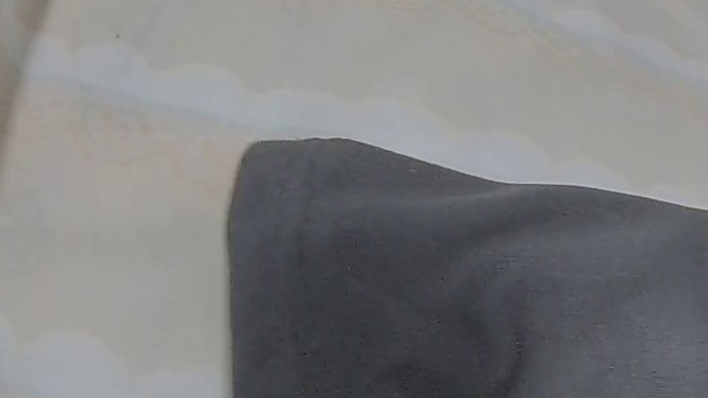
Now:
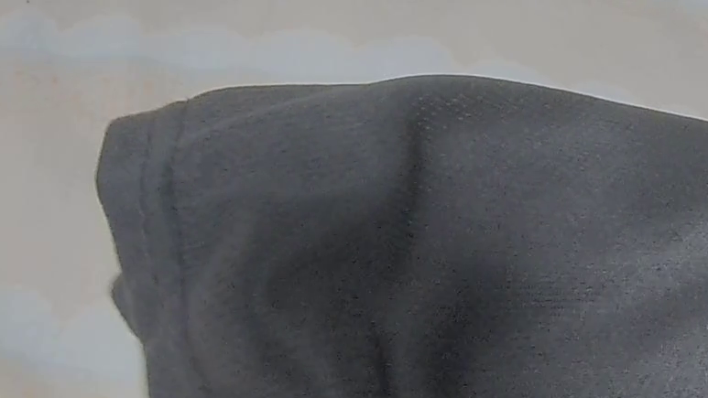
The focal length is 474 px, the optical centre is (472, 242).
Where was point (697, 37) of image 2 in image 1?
out of view
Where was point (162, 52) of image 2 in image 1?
[261, 113]
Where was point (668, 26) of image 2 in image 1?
out of view
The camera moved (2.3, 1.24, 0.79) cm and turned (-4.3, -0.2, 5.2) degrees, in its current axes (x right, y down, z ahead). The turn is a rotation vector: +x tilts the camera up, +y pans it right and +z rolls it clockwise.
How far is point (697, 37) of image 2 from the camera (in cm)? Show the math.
In image 1: out of view, so can't triangulate
Estimated depth ≈ 15.9 cm
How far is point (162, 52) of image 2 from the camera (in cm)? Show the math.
In image 1: (261, 113)
Lens distortion: too large to triangulate
Estimated depth ≈ 10.5 cm
